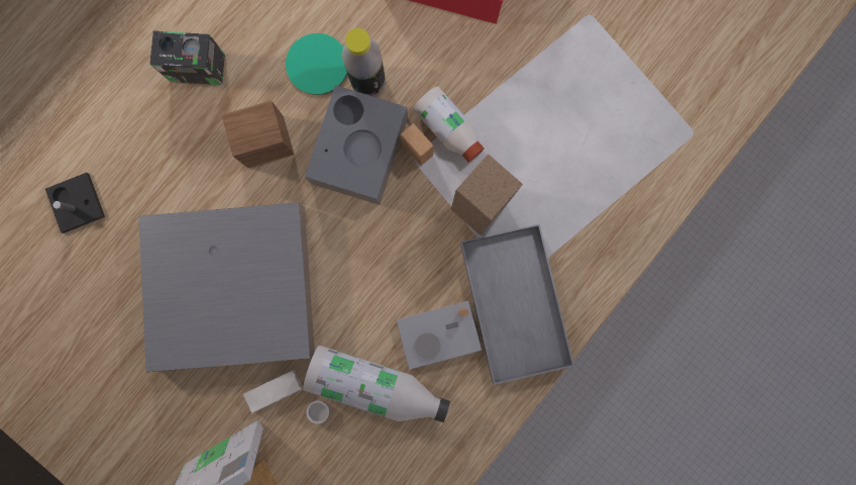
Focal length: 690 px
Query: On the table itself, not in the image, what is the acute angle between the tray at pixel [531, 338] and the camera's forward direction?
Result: 13 degrees
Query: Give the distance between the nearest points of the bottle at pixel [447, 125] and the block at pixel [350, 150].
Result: 9 mm
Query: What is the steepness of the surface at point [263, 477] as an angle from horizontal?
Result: 90 degrees
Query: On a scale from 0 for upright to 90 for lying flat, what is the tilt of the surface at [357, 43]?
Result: 90 degrees
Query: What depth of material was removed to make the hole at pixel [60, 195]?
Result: 7 mm
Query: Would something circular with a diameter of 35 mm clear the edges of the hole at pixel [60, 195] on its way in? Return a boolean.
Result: false
